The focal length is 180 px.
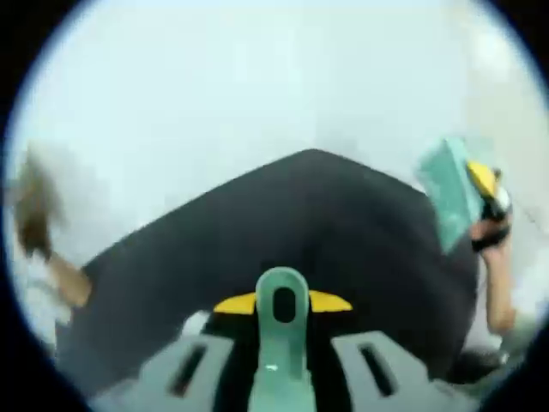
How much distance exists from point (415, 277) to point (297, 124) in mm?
582

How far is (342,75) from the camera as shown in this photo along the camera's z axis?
0.447 m

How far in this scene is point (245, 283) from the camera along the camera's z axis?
0.263 metres

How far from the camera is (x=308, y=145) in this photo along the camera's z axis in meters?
0.685

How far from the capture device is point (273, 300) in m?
0.097

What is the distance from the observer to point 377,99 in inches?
16.35

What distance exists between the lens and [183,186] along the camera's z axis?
0.423 meters

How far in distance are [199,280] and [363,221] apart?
338mm

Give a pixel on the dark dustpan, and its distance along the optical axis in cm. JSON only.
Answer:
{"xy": [325, 231], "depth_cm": 34.4}

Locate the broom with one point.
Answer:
(449, 202)

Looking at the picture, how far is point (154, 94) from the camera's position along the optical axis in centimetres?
26.0

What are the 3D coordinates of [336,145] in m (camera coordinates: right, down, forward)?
(0.199, -0.233, 0.622)

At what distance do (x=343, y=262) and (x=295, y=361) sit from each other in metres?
0.224

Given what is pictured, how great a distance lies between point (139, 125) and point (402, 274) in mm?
604

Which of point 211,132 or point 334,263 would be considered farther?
point 211,132

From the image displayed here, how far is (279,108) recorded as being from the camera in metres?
0.514

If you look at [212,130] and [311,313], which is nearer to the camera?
[311,313]

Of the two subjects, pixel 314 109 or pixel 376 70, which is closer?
pixel 376 70

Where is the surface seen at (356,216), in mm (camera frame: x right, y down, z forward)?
(159, 18, 369)
